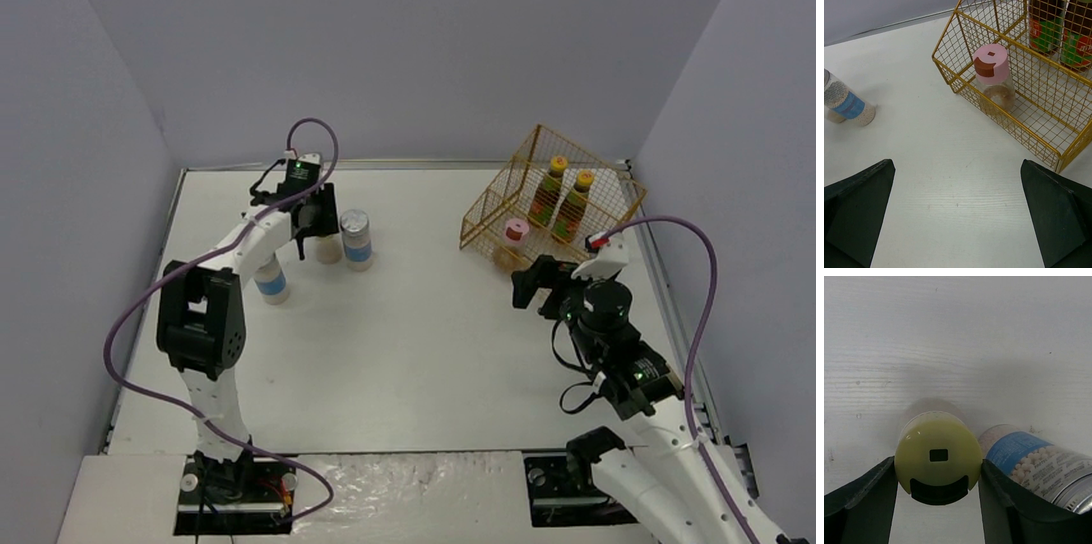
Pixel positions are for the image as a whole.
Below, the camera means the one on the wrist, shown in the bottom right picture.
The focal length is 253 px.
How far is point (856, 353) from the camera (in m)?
0.212
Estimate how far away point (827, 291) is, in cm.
20.1
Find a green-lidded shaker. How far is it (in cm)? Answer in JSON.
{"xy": [938, 445], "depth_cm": 12.7}
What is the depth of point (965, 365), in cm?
22.5
